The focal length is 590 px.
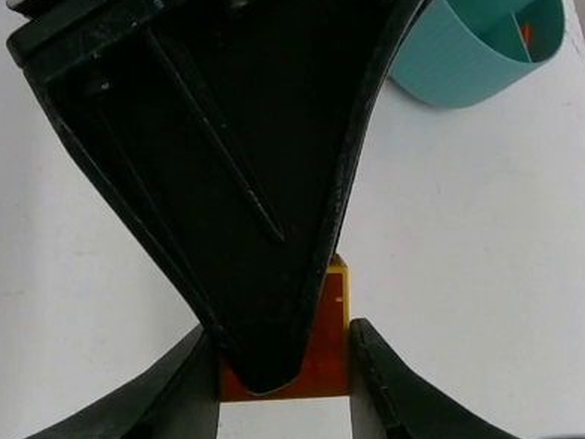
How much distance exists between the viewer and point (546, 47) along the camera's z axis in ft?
1.532

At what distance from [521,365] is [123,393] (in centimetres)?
43.1

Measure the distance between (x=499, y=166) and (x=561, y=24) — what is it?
123 millimetres

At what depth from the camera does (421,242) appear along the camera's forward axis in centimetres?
45.0

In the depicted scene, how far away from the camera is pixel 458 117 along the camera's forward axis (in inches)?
20.32

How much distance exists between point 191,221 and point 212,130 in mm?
18

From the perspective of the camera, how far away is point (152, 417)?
0.282 ft

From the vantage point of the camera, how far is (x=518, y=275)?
0.491m

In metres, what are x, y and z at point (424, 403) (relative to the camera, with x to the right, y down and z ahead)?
(0.020, 0.028, 0.089)

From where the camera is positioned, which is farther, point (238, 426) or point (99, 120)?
point (238, 426)

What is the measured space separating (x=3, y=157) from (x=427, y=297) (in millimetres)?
296

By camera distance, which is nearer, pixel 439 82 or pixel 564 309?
pixel 439 82

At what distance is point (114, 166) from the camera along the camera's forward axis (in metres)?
0.110

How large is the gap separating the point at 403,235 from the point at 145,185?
351mm

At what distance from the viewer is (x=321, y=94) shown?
10.9cm

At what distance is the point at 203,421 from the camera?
0.116 metres

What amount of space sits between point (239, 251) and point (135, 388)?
1.32 inches

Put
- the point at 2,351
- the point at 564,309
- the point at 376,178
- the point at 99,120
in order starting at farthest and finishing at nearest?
the point at 564,309, the point at 376,178, the point at 2,351, the point at 99,120

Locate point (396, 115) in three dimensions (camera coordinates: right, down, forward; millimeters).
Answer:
(84, -83, 480)

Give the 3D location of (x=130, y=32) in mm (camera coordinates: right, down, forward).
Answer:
(-27, -31, 100)

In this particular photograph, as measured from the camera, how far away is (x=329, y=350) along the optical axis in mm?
136

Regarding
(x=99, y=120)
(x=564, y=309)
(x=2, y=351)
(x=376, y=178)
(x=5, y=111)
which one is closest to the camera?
(x=99, y=120)

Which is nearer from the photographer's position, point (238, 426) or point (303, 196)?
point (303, 196)
